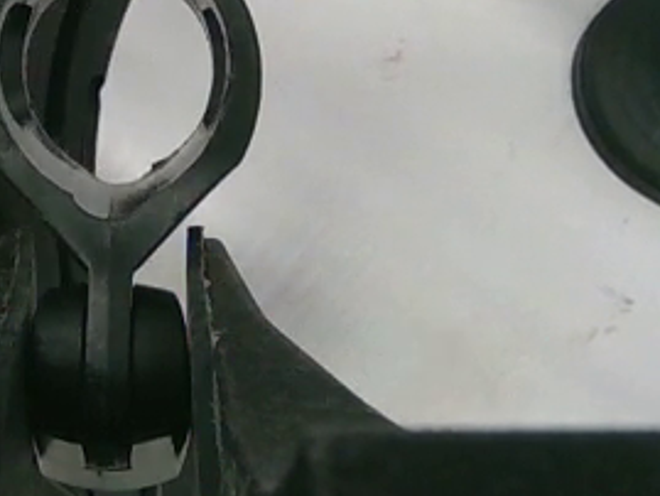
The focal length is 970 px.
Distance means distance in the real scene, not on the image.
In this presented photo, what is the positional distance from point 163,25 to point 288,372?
354 mm

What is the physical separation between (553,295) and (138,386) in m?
0.308

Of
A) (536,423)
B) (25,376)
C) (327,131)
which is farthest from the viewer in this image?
(327,131)

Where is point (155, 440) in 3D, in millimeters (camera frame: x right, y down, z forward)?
(-21, 23, 118)

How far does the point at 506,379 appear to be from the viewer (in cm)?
39.4

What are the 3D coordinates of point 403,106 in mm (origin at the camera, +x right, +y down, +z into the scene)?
(31, -61, 420)

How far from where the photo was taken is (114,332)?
0.373 ft

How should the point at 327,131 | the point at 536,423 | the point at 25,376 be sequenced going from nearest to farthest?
the point at 25,376
the point at 536,423
the point at 327,131

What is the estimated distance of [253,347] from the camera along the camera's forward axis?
10.2 cm

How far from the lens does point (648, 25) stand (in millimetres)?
422

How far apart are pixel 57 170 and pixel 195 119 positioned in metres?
0.294

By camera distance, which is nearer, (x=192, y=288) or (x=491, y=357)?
(x=192, y=288)

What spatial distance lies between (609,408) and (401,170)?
12.0 cm

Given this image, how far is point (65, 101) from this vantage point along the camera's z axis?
0.202m

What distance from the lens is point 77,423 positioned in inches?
4.54

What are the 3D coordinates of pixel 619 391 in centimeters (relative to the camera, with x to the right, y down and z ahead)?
(10.7, 5.3, 39.5)

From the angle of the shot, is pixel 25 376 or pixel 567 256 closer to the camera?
pixel 25 376

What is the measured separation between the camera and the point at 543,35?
43.3 cm

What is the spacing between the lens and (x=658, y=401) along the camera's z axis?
39.6cm

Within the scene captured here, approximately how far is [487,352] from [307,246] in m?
0.080

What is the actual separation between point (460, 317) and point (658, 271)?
0.081 meters

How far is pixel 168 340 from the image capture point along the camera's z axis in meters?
0.116

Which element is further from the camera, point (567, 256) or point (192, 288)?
point (567, 256)
